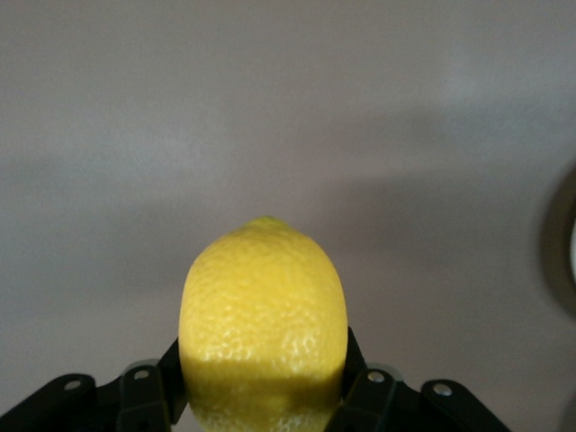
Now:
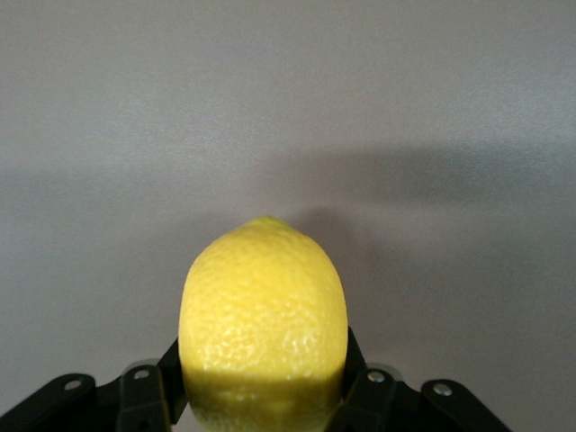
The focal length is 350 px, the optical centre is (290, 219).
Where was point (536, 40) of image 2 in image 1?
[321, 206]
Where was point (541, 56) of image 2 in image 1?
[325, 214]
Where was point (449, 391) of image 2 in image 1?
on the gripper
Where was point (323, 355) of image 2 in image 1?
moved
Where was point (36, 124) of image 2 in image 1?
[41, 262]
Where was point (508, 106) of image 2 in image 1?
hidden
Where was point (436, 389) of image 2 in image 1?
on the gripper
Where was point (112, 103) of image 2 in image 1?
[85, 249]
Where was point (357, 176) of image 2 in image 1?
hidden
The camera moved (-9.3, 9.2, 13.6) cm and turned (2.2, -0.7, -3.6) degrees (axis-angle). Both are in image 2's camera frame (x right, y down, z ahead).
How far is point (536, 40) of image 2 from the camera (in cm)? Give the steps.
Same point in image 1: (321, 206)
Lens distortion: small
With the camera's turn undone = (321, 206) rotated by (-2.2, 0.7, 3.6) degrees = (326, 222)
Disparity in x = 326 − 536 = -210 px
Pixels from centre = 326 − 290 = 36 px
Depth = (focal length × move right − pixels from centre × move ahead) ÷ disparity = (350 × (-9.3) − 36 × 13.6) ÷ (-210) = (-3255 − 489.6) ÷ (-210) = -3744.6 ÷ (-210) = 17.8 cm
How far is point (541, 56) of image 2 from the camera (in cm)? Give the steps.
Same point in image 1: (325, 214)
Lens distortion: small
With the camera's turn undone = (325, 214) rotated by (-2.2, 0.7, 3.6) degrees = (329, 230)
Disparity in x = 329 − 541 = -212 px
Pixels from centre = 329 − 290 = 39 px
Depth = (focal length × move right − pixels from centre × move ahead) ÷ disparity = (350 × (-9.3) − 39 × 13.6) ÷ (-212) = (-3255 − 530.4) ÷ (-212) = -3785.4 ÷ (-212) = 17.9 cm
